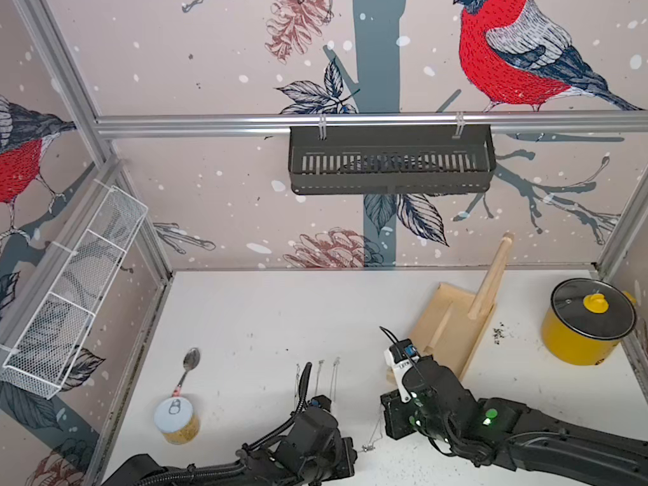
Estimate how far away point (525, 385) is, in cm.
99.9
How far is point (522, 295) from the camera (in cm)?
119.3
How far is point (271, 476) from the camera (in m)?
0.63
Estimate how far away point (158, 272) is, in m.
1.24
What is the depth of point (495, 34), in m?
0.85
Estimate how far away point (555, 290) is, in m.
1.02
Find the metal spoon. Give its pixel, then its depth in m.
(191, 358), 1.037 m
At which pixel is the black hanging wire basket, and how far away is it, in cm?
(358, 159), 107.6 cm
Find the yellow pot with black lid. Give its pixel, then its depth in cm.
(587, 319), 96.9 cm
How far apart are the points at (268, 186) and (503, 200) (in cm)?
56.3
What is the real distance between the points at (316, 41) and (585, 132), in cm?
58.8
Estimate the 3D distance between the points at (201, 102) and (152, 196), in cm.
28.5
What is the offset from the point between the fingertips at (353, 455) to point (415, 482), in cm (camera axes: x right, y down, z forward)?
11.7, 4.4, -2.2
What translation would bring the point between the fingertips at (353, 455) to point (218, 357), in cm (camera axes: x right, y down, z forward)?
-31.2, -17.5, 16.0
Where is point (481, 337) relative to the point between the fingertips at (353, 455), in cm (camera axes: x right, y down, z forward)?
29.4, -21.9, 17.4
